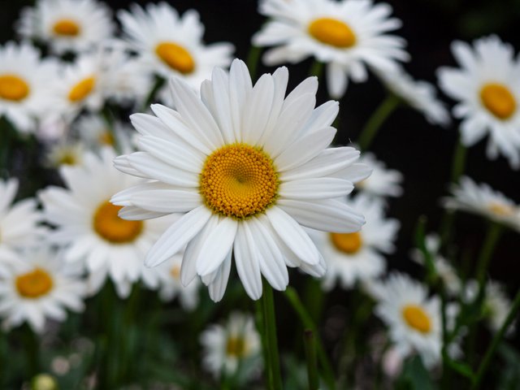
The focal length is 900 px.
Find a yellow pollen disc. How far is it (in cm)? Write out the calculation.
Position in the image: (239, 181)
Endpoints: (200, 178), (278, 184)
Span in pixels = sqrt((278 - 200)**2 + (184 - 178)**2) = 78 px
Actual span ~ 2.3 cm
Depth = focal length * actual span / span in pixels = 900 * 2.3 / 78 = 26.5 cm
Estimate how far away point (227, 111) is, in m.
0.260
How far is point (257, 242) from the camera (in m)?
0.258
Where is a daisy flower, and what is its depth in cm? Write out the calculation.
Position in the image: (241, 177)
Endpoints: (117, 160), (363, 218)
Span in pixels = sqrt((363 - 117)**2 + (218 - 160)**2) = 253 px
Actual span ~ 7.2 cm
Depth = focal length * actual span / span in pixels = 900 * 7.2 / 253 = 25.6 cm
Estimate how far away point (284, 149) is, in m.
0.263
